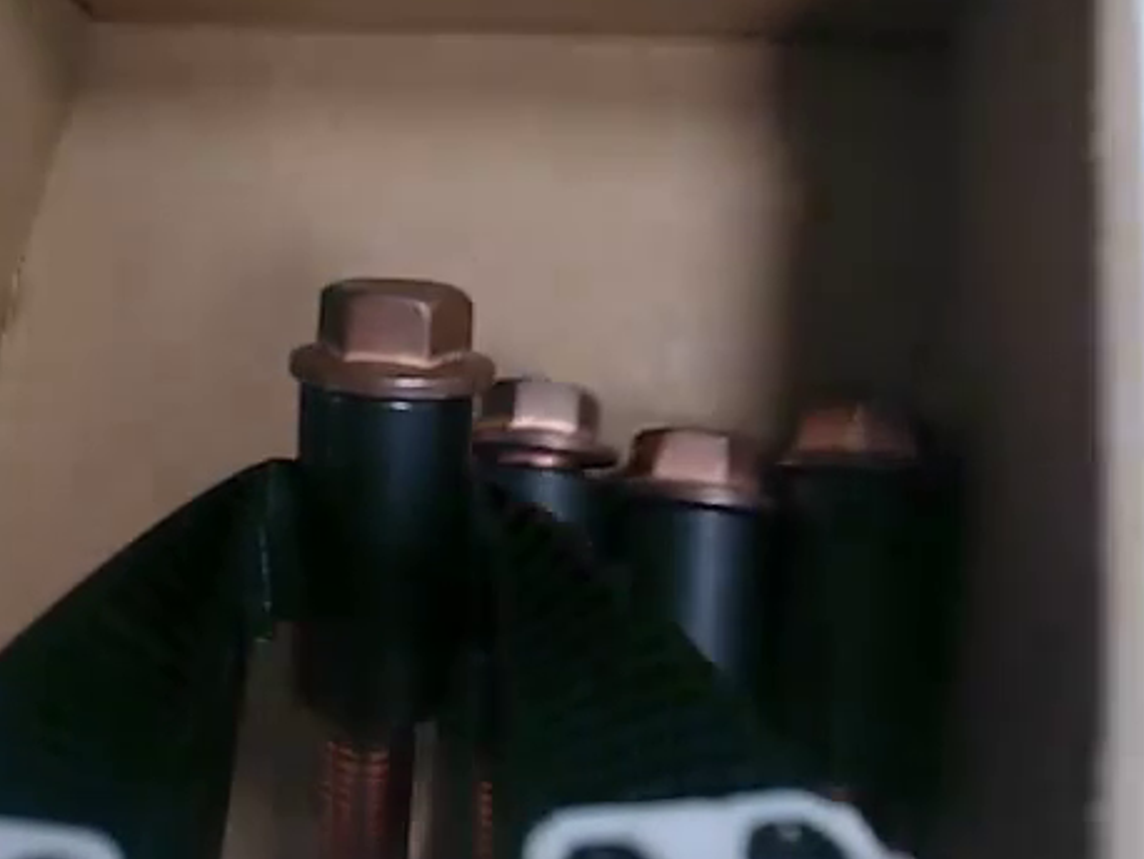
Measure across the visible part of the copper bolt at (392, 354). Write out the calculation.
Actual size ≈ 1.4 cm
Endpoints: (392, 280), (392, 398)
Size in the image = 398 − 280 = 118 px
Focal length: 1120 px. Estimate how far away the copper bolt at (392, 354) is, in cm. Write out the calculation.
Distance from the camera = focal length × actual size ÷ size in the image = 1120 × 1.4 ÷ 118 = 13.3 cm
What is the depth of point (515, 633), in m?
0.104
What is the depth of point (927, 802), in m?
0.123
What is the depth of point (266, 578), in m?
0.125
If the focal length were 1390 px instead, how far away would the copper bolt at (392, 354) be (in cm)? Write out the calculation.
Distance from the camera = focal length × actual size ÷ size in the image = 1390 × 1.4 ÷ 118 = 16.5 cm
